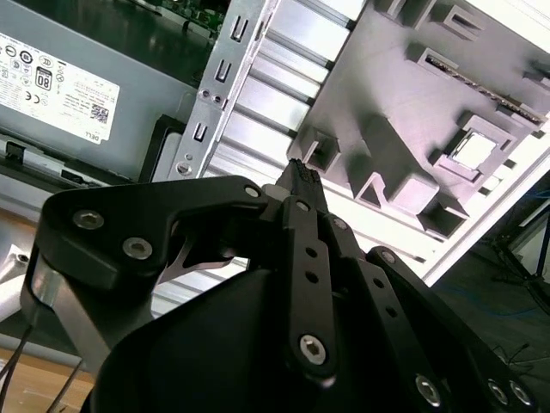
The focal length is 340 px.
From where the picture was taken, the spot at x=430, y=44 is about 31 cm away.
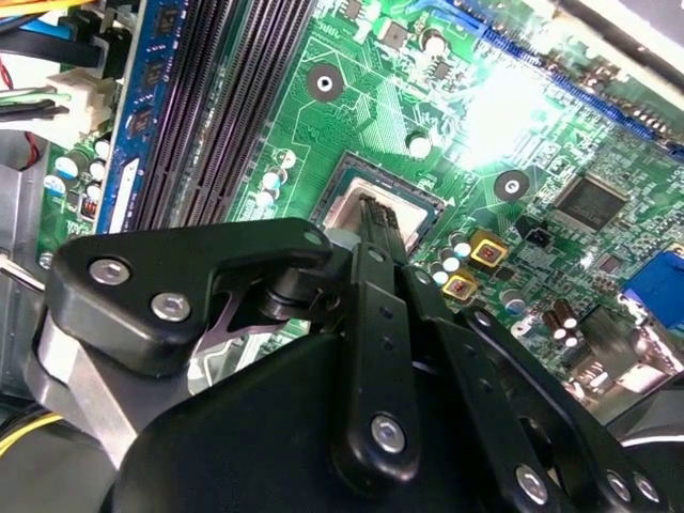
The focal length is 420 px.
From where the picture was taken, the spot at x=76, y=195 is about 16 cm away.
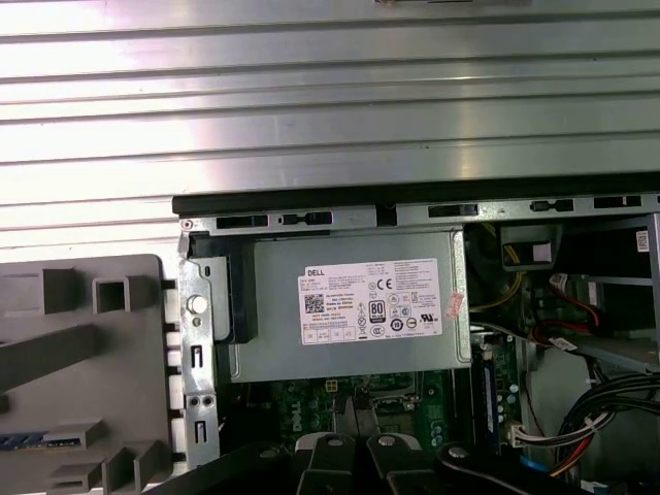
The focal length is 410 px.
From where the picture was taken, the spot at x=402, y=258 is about 23 cm away.
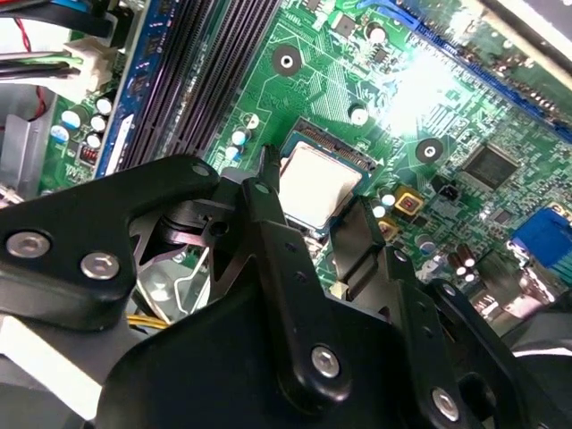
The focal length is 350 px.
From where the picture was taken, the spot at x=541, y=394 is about 9 cm away.
